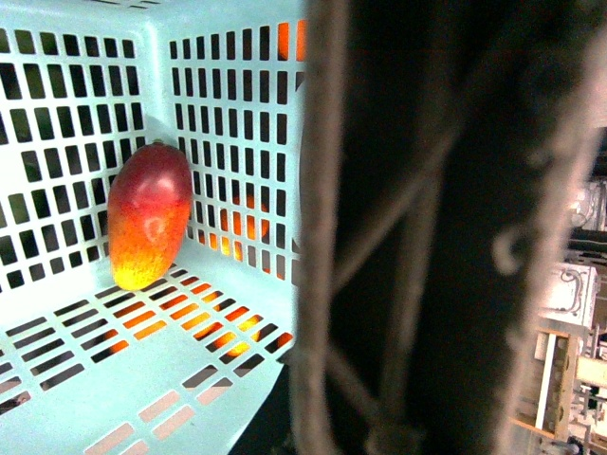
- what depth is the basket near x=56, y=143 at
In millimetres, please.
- 253 mm.
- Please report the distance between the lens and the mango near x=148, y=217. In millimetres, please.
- 278 mm.
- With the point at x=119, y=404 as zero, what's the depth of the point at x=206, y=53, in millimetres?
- 50 mm.
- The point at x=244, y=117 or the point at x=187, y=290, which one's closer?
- The point at x=244, y=117.
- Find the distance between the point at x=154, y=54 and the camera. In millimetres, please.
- 282 mm.
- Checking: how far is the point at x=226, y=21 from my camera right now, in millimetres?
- 247 mm.
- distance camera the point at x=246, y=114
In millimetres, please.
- 264 mm.
